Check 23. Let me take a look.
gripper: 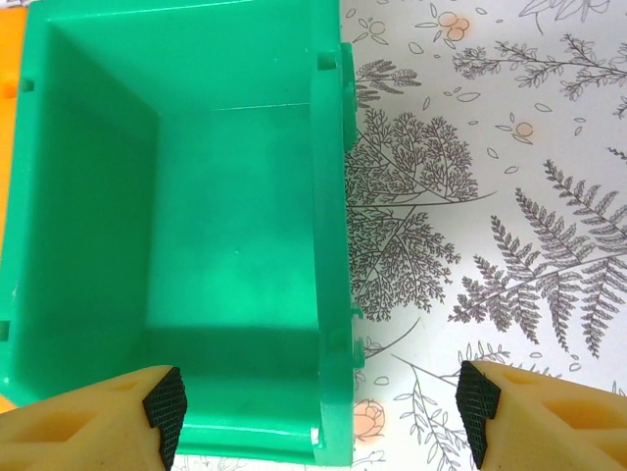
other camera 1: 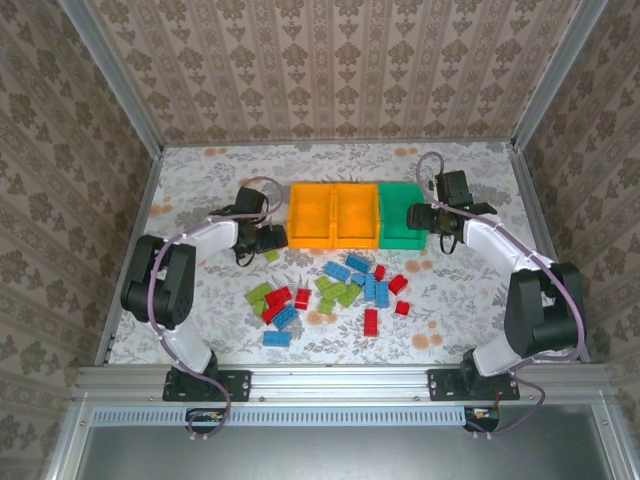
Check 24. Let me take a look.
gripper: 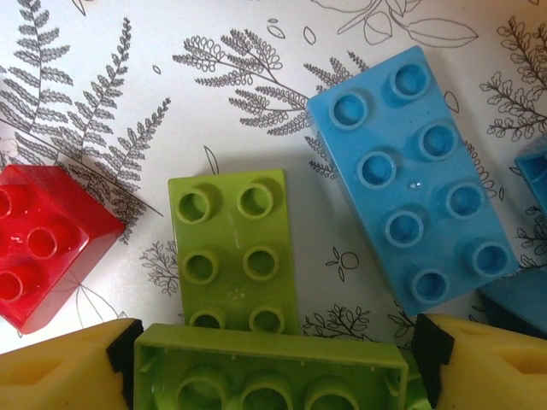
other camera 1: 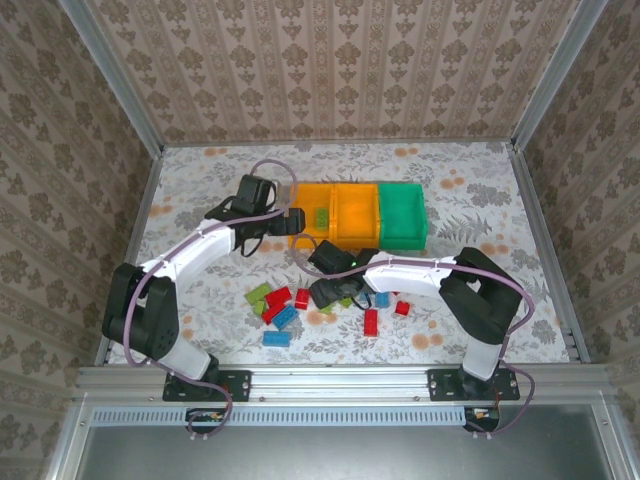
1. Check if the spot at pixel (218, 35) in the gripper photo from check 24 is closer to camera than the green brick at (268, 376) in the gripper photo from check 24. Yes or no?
no
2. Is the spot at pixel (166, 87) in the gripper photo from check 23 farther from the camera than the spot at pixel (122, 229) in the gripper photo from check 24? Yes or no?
yes
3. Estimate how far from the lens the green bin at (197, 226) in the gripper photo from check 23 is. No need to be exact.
8 inches
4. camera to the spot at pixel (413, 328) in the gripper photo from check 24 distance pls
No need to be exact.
4 inches
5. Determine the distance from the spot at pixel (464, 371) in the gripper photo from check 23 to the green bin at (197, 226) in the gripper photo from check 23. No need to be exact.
6 inches
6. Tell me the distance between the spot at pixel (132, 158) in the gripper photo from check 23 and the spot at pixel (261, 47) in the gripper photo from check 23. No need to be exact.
3 inches
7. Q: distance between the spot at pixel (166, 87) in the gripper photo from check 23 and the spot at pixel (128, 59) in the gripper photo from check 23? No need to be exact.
1 inch
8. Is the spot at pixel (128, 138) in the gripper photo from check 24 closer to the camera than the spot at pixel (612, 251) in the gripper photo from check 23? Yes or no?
yes
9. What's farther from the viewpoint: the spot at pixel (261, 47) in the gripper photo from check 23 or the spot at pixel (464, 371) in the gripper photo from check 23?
the spot at pixel (261, 47) in the gripper photo from check 23
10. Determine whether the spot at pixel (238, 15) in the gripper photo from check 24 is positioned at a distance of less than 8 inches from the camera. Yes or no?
yes
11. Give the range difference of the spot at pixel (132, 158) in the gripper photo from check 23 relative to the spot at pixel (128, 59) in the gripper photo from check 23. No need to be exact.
1 inch
